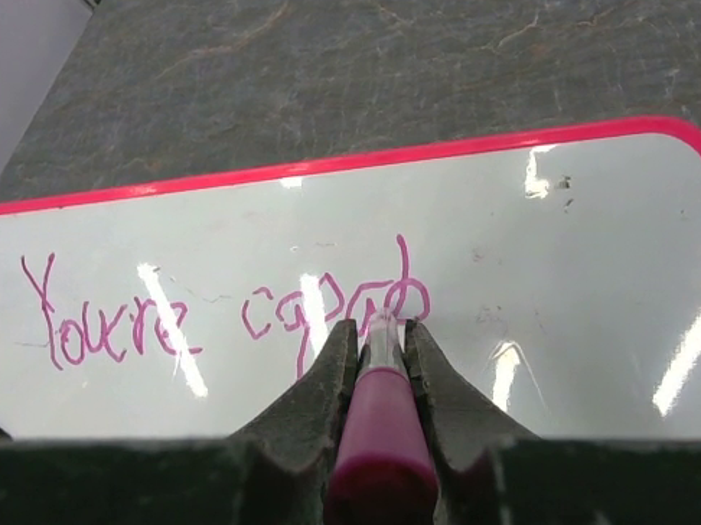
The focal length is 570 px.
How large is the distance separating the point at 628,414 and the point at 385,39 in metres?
0.42

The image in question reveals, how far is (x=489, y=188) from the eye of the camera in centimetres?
20.6

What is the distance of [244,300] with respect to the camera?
0.828ft

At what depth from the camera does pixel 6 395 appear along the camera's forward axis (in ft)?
1.04

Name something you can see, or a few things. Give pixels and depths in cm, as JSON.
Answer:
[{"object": "purple marker", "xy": [382, 426], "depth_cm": 8.1}]

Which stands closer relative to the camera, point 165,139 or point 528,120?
point 528,120

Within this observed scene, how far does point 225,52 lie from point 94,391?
17.30 inches

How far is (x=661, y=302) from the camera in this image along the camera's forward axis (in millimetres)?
188

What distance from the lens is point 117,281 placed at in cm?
27.7

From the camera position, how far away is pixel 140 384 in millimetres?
281

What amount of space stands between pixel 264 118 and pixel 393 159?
0.36 m

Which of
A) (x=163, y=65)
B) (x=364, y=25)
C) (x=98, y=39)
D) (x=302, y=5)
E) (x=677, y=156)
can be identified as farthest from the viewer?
(x=98, y=39)

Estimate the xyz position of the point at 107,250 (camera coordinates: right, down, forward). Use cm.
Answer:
(-11.5, -0.6, 27.6)

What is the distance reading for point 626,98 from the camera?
389 millimetres

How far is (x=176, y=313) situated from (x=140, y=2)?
2.079 ft

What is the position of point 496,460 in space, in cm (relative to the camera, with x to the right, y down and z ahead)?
(1.0, 1.4, 3.9)

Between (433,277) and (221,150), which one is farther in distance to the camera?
(221,150)

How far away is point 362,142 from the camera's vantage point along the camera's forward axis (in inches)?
18.97
